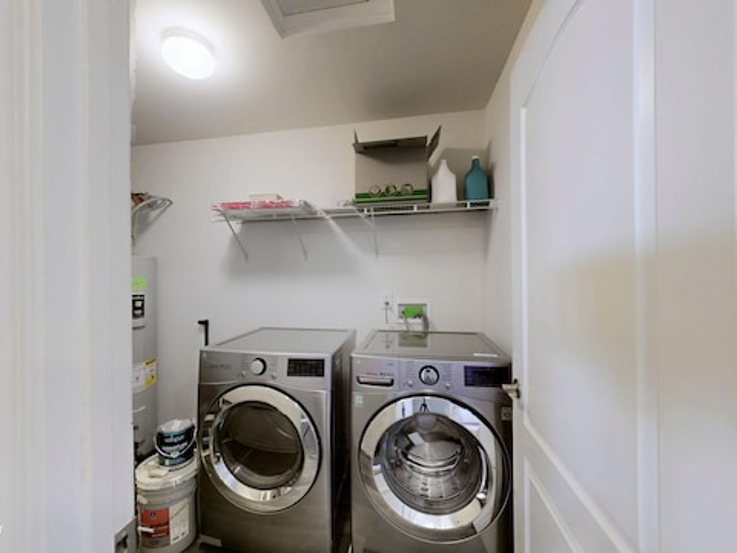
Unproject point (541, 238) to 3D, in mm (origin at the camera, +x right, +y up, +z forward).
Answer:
(452, 100, 866)

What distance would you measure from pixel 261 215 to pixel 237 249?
1.11ft

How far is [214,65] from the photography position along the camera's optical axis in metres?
1.36

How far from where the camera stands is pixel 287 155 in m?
2.02

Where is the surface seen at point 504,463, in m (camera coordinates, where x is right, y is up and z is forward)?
(0.50, -0.71, 1.22)

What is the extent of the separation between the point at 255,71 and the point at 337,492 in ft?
6.74

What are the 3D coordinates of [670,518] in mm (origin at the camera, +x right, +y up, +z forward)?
(413, -335, 463)

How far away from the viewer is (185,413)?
2.07 metres

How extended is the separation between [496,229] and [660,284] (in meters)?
1.22

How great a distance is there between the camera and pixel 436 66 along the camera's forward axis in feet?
4.91

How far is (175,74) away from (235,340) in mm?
1356

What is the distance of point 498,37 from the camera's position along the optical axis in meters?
1.34

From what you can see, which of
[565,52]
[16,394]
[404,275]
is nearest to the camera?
[16,394]

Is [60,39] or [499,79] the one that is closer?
[60,39]

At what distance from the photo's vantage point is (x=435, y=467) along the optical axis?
1.37m

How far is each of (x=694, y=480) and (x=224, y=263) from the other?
2215 millimetres

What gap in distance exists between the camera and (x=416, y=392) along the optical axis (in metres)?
1.27

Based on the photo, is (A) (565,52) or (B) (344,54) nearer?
(A) (565,52)

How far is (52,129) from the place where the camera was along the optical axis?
1.03 ft

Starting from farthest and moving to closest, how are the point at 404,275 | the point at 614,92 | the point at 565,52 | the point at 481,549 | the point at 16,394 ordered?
the point at 404,275, the point at 481,549, the point at 565,52, the point at 614,92, the point at 16,394

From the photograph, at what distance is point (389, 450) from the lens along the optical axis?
1.32m

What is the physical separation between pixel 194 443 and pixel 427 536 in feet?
3.91

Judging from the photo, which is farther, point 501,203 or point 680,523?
point 501,203
